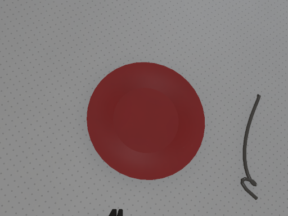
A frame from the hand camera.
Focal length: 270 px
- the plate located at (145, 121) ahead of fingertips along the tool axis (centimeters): 31.5
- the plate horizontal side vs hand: right
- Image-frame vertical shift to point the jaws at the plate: up
